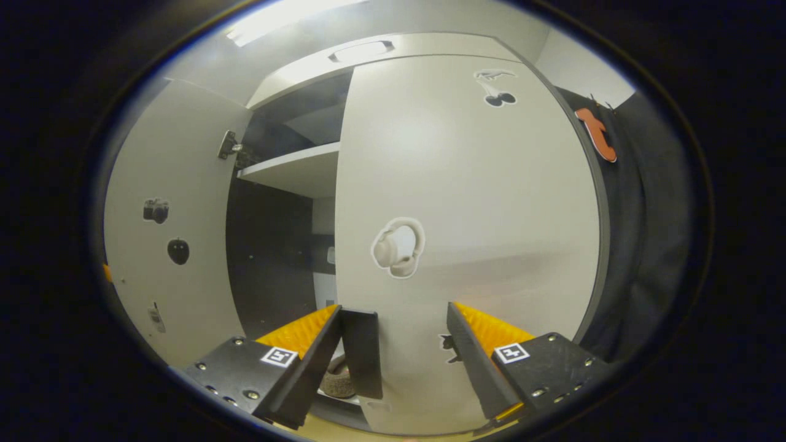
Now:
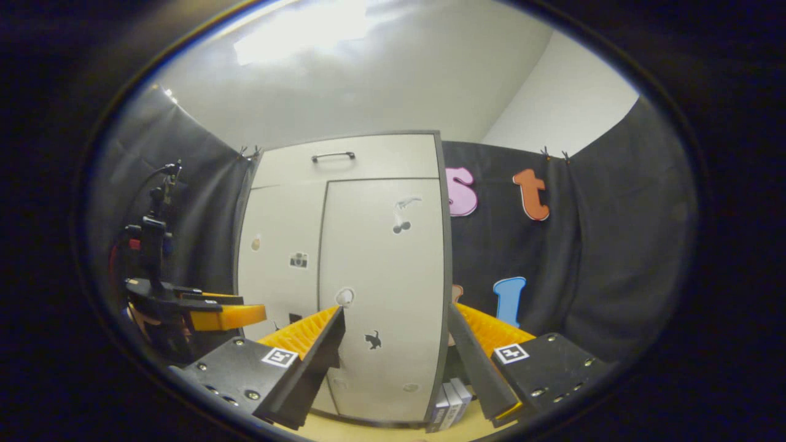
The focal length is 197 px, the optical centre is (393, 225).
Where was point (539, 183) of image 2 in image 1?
[599, 124]
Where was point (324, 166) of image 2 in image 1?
[347, 56]
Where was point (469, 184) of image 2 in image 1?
hidden
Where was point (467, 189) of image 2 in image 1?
hidden
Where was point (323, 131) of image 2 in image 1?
hidden
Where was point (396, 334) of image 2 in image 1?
[513, 325]
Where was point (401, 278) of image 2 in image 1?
[527, 190]
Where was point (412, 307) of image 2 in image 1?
[552, 257]
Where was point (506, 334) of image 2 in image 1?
on the gripper
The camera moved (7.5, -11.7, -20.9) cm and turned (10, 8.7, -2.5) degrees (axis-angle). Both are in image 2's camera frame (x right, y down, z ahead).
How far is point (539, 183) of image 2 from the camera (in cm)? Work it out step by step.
Same point in image 1: (599, 124)
Lens distortion: too large to triangulate
Depth by eye ≈ 72.2 cm
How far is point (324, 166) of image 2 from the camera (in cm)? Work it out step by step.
Same point in image 1: (347, 56)
Lens distortion: too large to triangulate
Depth by eye ≈ 45.9 cm
